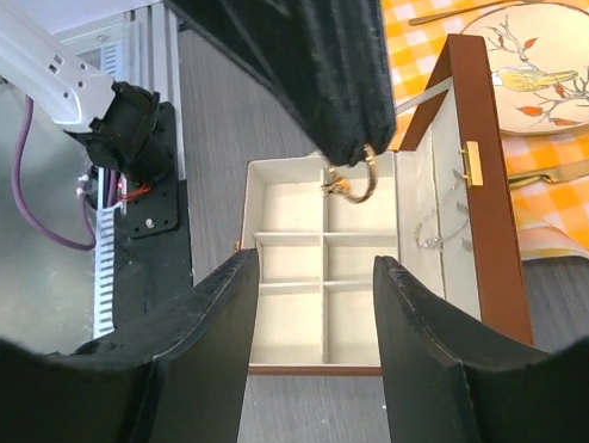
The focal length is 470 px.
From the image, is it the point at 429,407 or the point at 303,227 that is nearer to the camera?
the point at 429,407

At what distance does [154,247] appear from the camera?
0.593 metres

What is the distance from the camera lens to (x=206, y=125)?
649 millimetres

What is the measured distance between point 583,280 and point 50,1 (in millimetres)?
832

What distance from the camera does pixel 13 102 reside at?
2.475ft

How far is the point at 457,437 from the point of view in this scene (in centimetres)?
6.0

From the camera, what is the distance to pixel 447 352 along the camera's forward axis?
7.2 centimetres

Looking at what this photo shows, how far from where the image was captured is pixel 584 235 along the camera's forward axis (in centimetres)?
46.6

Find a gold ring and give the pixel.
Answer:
[353, 188]

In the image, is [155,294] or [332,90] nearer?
[332,90]

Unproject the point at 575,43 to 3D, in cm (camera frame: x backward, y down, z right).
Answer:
(-54.0, -21.7, 34.3)

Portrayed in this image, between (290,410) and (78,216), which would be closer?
(290,410)

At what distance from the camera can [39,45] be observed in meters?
0.435

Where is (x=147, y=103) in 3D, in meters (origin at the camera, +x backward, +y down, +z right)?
(-0.543, -0.136, -0.169)

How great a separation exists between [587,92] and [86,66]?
1.811ft

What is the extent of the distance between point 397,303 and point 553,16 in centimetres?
61.4

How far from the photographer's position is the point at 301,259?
534 millimetres

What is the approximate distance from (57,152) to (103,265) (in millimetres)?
215
